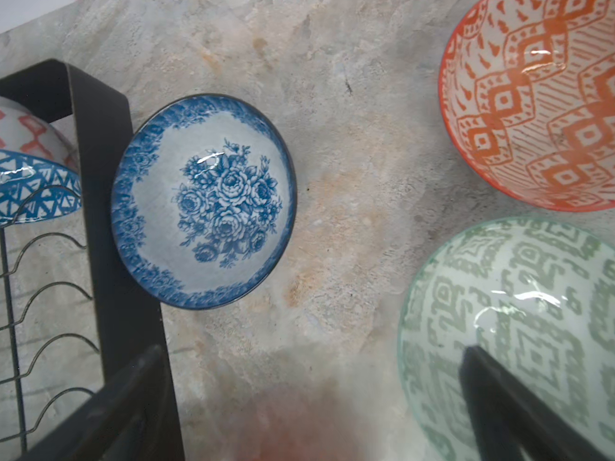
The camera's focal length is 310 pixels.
Tell me the name of whichever is closer to the gripper's fingertips, the blue-white floral bowl @ [205, 184] or the dish rack @ [50, 88].
The blue-white floral bowl
Need to move the gripper away from the patterned bowl @ [575, 86] — which way sideways should it go?
Left
Image question: is the blue-white floral bowl @ [205, 184] up or down from the patterned bowl @ [575, 86]?
Down
